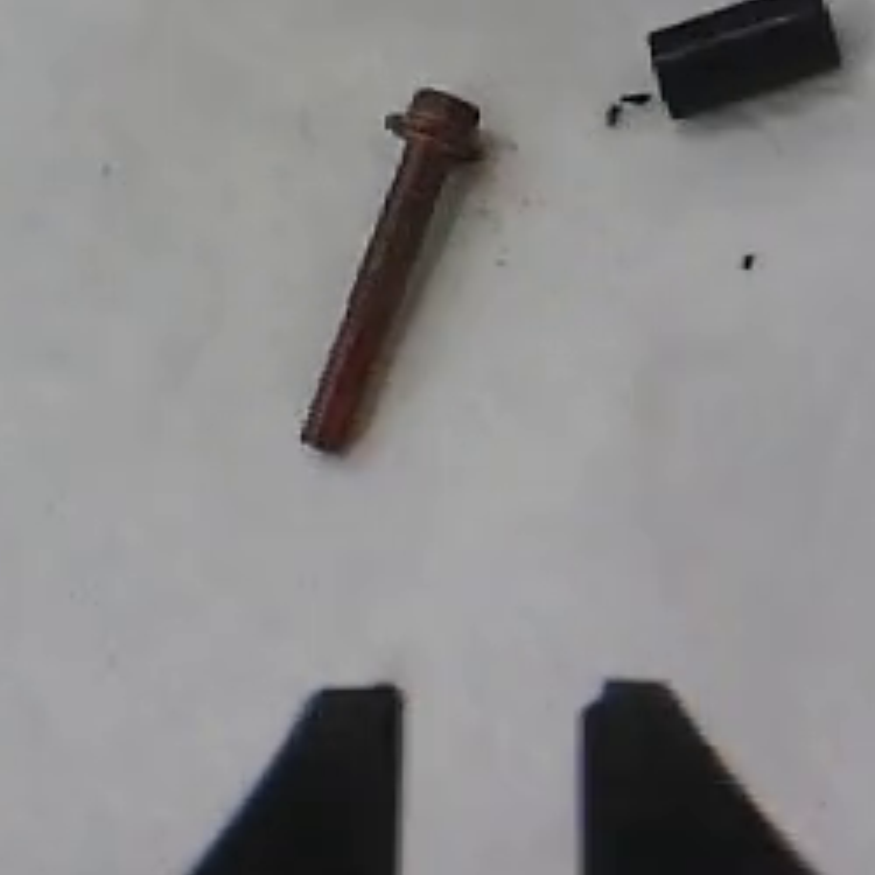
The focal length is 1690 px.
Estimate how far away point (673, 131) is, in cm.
33.4
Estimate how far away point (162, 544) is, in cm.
34.3
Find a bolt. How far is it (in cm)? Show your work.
Location: (435, 127)
Endpoints: (346, 450), (443, 96)
Size in the image = sqrt((443 - 346)^2 + (450 - 96)^2) = 367 px
Physical size ≈ 7.3 cm
Distance from the camera = focal length * physical size / size in the image = 1690 * 7.3 / 367 = 33.6 cm
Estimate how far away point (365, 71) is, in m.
0.361
